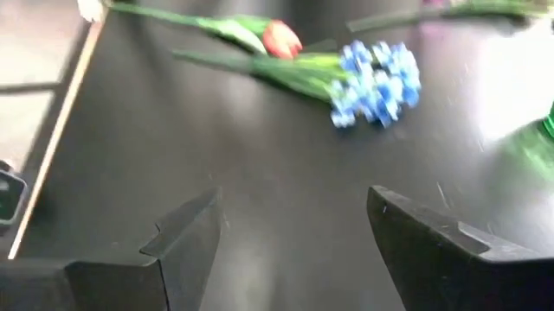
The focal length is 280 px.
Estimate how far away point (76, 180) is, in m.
0.283
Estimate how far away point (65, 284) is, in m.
0.034
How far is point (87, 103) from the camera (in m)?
0.340
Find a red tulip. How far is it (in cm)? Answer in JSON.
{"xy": [281, 41], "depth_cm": 35.0}
